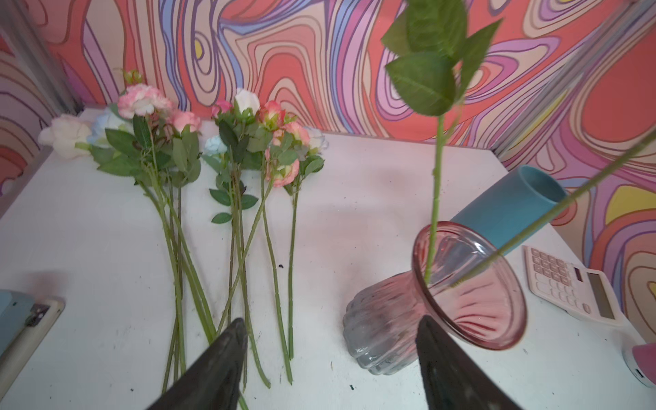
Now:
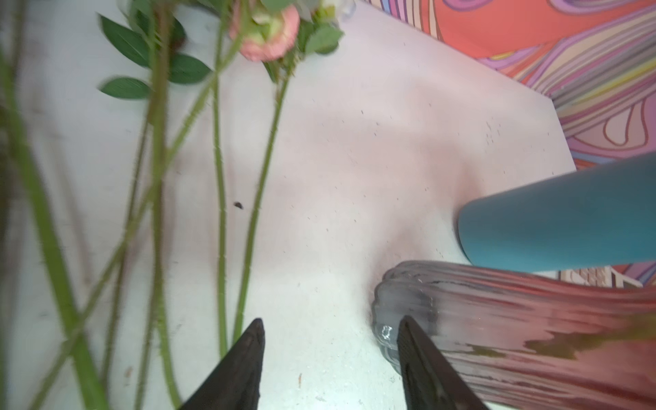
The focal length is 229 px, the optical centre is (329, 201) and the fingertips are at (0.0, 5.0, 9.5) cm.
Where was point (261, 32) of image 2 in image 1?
[280, 173]
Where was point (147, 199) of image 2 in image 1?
[237, 270]
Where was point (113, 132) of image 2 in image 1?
[217, 240]
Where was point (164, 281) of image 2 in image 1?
[249, 311]
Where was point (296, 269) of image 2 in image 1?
[319, 297]
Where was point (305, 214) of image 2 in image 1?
[319, 264]
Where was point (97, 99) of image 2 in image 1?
[209, 226]
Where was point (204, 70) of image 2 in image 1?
[255, 199]
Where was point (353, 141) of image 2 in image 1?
[342, 216]
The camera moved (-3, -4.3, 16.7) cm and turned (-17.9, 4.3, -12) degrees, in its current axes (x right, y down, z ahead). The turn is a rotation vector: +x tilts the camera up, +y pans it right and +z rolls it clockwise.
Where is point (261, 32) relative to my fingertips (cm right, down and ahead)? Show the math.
Same point in image 1: (280, 173)
Lens distortion: small, but non-square pixels can throw off triangulation
Depth ≈ 23.9 cm
Right of the camera ≈ -7.1 cm
Down from the camera ≈ -16.6 cm
Offset = (right, down, depth) - fingertips = (-7.1, -16.6, 23.9) - (0.0, 5.0, 9.5) = (-7.1, -21.6, 14.4) cm
Between the fingers? no
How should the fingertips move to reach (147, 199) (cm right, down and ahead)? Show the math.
Same point in image 1: (237, 270)
Lens distortion: small
Without the rotation = (237, 270) rotated by (17.9, -4.3, 12) degrees = (215, 176)
Shift in x = 215 - 147 = 68 px
Pixels from centre = 215 - 329 = -114 px
Depth = (focal length × move right - pixels from centre × move ahead) / shift = (229 × (-3) - (-114) × 16.7) / 68 = (-687 - (-1903.8)) / 68 = 1216.8 / 68 = 17.9 cm
Right of the camera = (x - centre x) × depth / focal length = (147 - 329) × 17.9 / 229 = -14.2 cm
Down from the camera = (y - centre y) × depth / focal length = (199 - 201) × 17.9 / 229 = -0.2 cm
Offset = (right, down, depth) - fingertips = (-14.2, -0.2, 17.9) - (0.0, 5.0, 9.5) = (-14.2, -5.2, 8.4) cm
Between the fingers? no
